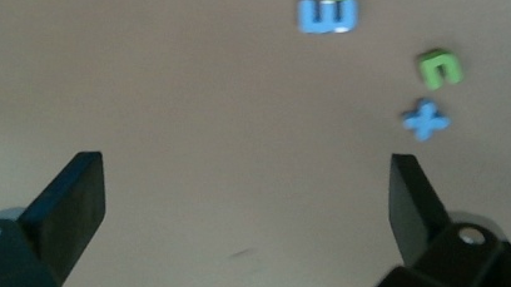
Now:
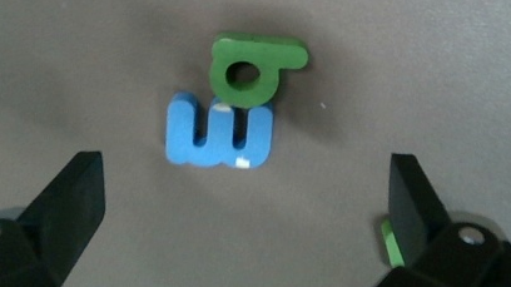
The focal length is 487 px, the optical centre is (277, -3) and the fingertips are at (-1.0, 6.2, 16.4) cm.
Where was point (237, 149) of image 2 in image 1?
[338, 22]
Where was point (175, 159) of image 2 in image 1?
[304, 31]
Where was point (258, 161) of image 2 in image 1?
[350, 27]
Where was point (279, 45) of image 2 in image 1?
out of view
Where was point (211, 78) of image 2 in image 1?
out of view
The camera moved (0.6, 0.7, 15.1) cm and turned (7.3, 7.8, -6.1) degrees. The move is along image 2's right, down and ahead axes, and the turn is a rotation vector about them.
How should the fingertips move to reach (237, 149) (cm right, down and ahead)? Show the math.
Match in image 1: (338, 22)
Lens distortion: small
Corrected for the turn = (338, 22) rotated by (-7.3, -7.8, 6.1) degrees = (265, 87)
Parallax in y = 87 − 149 = -62 px
Pixels from centre = 87 − (-3) = 90 px
Depth = (focal length × move down − pixels from centre × move ahead) / parallax = (487 × 0.7 − 90 × 15.1) / (-62) = (340.9 − 1359) / (-62) = -1018.1 / (-62) = 16.4 cm
Right of the camera = (x − centre x) × depth / focal length = (237 − 277) × 16.4 / 487 = -1.3 cm
Down from the camera = (y − centre y) × depth / focal length = (149 − (-3)) × 16.4 / 487 = 5.1 cm
From the fingertips = (right, down, depth) − fingertips = (-1.3, 5.1, 16.4) − (-1.0, 6.2, 16.4) = (-0.3, -1.1, 0.0) cm
Is that point where the fingertips would close? maybe
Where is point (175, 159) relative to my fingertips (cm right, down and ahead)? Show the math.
Match in image 1: (304, 31)
Lens distortion: small
Corrected for the turn = (304, 31) rotated by (-7.3, -7.8, 6.1) degrees = (230, 94)
Parallax in y = 94 − 159 = -65 px
Pixels from centre = 94 − (-3) = 97 px
Depth = (focal length × move down − pixels from centre × move ahead) / parallax = (487 × 0.7 − 97 × 15.1) / (-65) = (340.9 − 1464.7) / (-65) = -1123.8 / (-65) = 17.3 cm
Right of the camera = (x − centre x) × depth / focal length = (175 − 277) × 17.3 / 487 = -3.6 cm
Down from the camera = (y − centre y) × depth / focal length = (159 − (-3)) × 17.3 / 487 = 5.8 cm
From the fingertips = (right, down, depth) − fingertips = (-3.6, 5.8, 17.3) − (-1.0, 6.2, 16.4) = (-2.6, -0.4, 0.9) cm
Is that point where the fingertips would close? maybe
